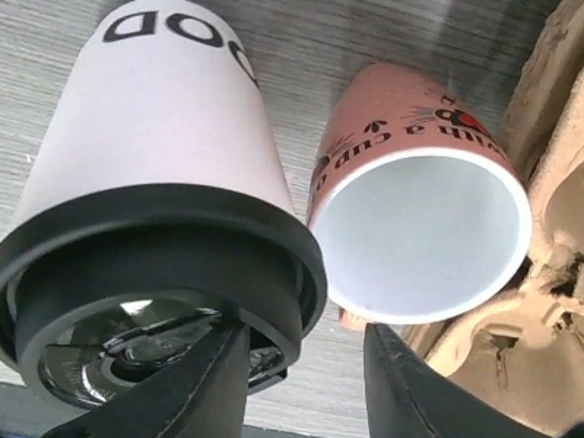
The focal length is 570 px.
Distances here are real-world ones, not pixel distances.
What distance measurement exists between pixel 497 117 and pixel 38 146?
0.657 ft

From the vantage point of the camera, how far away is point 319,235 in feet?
0.57

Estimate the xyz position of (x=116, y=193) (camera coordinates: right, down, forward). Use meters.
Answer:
(-0.038, -0.005, 0.125)

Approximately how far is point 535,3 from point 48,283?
0.20 meters

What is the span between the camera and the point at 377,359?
11.5 cm

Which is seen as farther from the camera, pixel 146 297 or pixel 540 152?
pixel 540 152

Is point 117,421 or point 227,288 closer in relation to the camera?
point 117,421

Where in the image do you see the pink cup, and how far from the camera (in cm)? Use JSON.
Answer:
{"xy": [429, 231], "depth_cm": 20.6}

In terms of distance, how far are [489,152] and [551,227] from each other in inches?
2.15

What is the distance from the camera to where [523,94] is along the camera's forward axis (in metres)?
0.19

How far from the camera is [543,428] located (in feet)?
0.87

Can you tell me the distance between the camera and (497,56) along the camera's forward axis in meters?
0.23

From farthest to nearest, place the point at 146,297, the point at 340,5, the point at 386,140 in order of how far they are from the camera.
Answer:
the point at 340,5, the point at 386,140, the point at 146,297

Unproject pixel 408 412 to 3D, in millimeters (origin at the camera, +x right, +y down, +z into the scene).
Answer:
(17, 29, 82)

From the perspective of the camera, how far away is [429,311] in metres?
0.19

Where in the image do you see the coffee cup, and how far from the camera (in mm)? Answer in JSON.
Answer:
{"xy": [174, 107], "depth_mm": 156}

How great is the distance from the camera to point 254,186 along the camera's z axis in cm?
14.6

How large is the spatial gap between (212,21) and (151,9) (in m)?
0.02

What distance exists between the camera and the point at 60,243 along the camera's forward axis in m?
0.12
